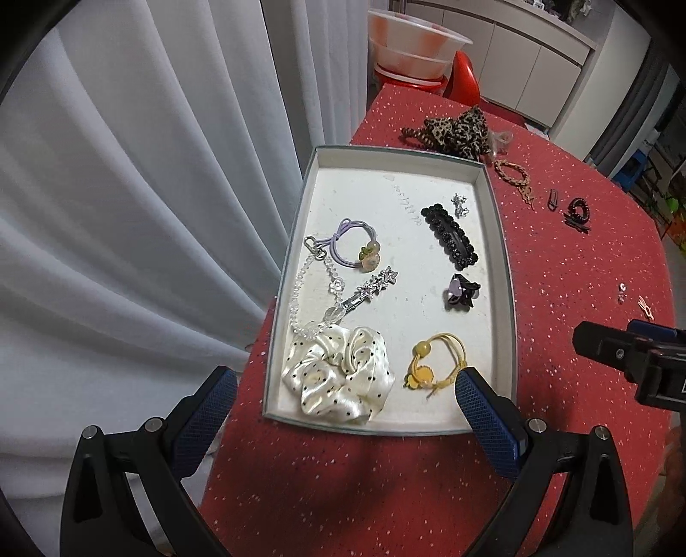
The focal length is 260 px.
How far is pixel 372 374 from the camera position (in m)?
0.188

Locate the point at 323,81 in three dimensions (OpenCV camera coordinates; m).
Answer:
(-0.055, -0.520, 0.504)

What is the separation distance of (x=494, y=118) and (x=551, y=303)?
37.3 cm

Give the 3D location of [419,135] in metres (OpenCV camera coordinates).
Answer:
(0.101, -0.214, 0.308)

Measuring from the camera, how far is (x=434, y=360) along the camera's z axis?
224 millimetres

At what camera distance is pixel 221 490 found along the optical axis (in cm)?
18.5

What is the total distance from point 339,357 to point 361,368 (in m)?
0.025

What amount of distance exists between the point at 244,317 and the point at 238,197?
0.257 m

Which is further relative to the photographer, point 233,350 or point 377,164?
point 233,350

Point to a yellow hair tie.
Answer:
[433, 360]

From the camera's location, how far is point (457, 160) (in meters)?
0.274

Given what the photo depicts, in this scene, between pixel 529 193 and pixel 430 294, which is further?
pixel 529 193

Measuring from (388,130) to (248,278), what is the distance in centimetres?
38.6

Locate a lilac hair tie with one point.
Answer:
(352, 244)

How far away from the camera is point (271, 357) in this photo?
0.201 metres

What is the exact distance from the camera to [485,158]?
32.3cm

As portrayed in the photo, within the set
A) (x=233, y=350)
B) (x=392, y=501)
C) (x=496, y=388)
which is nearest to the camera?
(x=392, y=501)

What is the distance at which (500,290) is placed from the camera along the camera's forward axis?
0.230 m

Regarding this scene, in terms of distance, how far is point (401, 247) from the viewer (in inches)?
10.39
